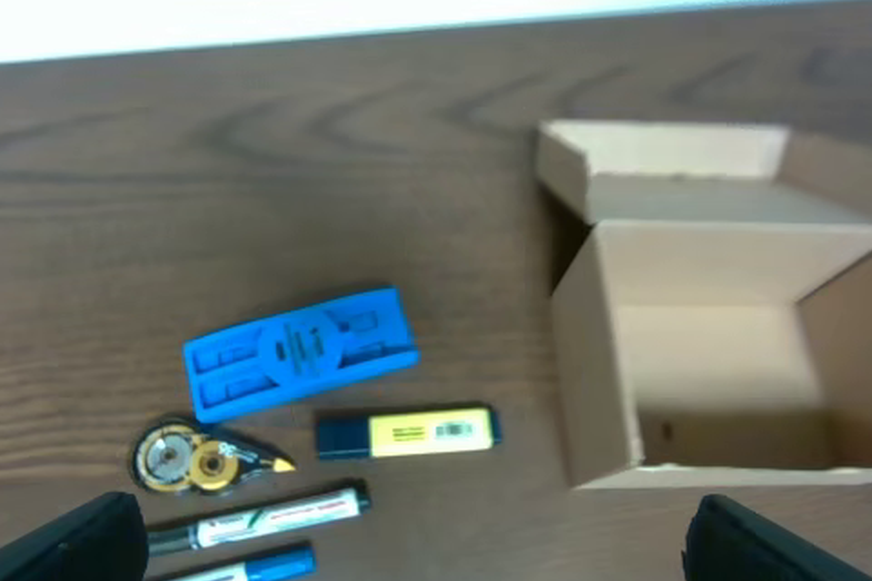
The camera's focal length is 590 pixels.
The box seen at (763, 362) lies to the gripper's right.
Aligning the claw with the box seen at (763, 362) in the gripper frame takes 9.8 in right and 5.4 in down.
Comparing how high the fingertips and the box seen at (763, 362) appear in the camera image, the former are lower.
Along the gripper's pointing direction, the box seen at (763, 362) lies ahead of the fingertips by 11.4 in.
